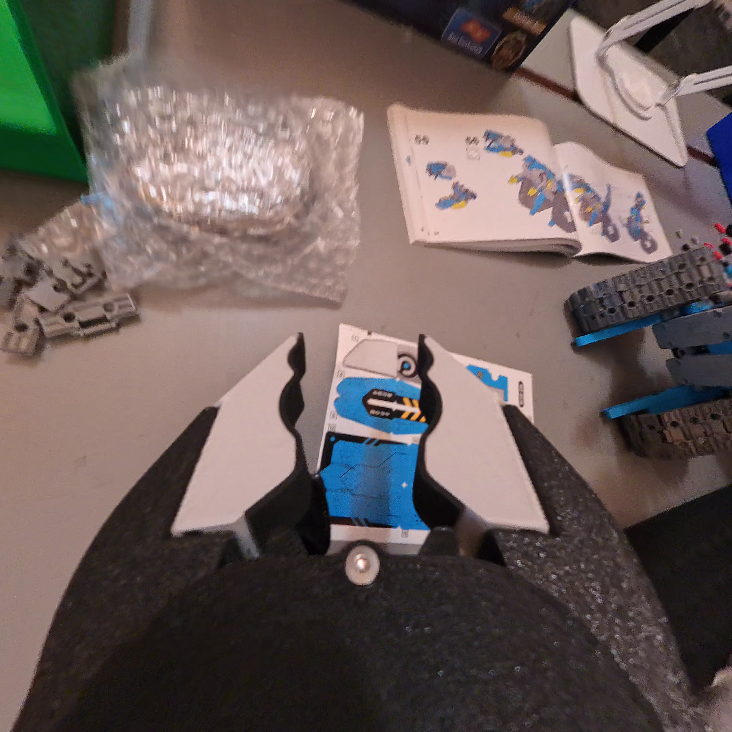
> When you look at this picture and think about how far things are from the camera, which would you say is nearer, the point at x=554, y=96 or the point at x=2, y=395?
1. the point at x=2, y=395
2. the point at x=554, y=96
1
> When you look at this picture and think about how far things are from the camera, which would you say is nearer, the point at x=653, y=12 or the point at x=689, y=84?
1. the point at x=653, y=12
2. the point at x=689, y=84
1
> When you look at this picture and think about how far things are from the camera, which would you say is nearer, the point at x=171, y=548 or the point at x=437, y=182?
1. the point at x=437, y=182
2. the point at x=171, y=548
2
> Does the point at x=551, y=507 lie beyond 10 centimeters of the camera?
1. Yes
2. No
2
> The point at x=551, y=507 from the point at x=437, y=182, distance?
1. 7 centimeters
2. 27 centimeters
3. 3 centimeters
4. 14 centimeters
2
